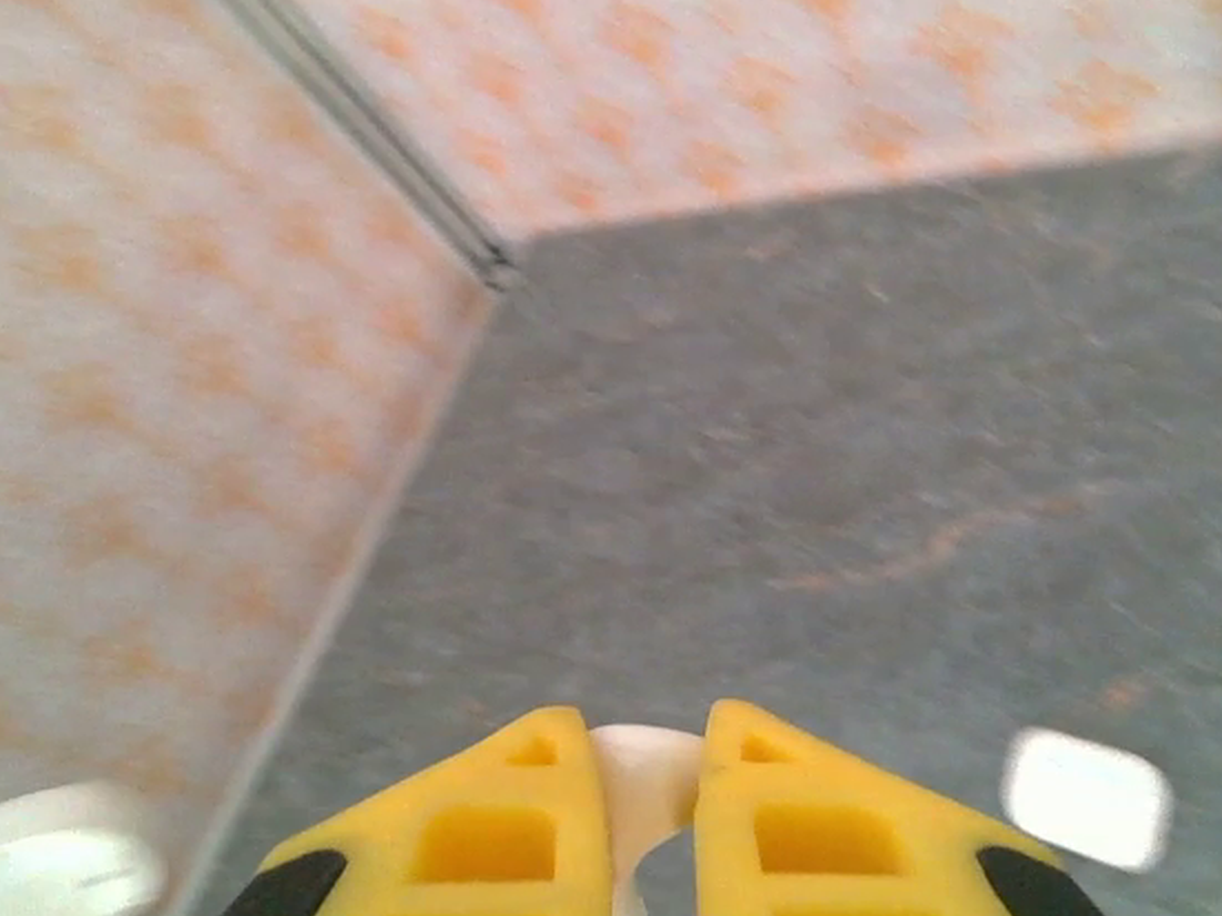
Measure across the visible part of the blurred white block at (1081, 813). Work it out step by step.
Actual size ≈ 4.6 cm
Opposite edges: (1069, 853), (1104, 745)
Apparent size = √((1104 − 1069)² + (853 − 745)²) = 114 px
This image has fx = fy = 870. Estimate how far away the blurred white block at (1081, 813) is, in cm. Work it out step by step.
Depth = focal length × actual size / apparent size = 870 × 4.6 / 114 = 35.1 cm
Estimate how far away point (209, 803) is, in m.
0.687
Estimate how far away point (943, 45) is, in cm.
54.0
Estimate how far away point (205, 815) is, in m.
0.683
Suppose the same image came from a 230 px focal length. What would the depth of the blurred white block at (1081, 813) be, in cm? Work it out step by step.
Depth = focal length × actual size / apparent size = 230 × 4.6 / 114 = 9.3 cm
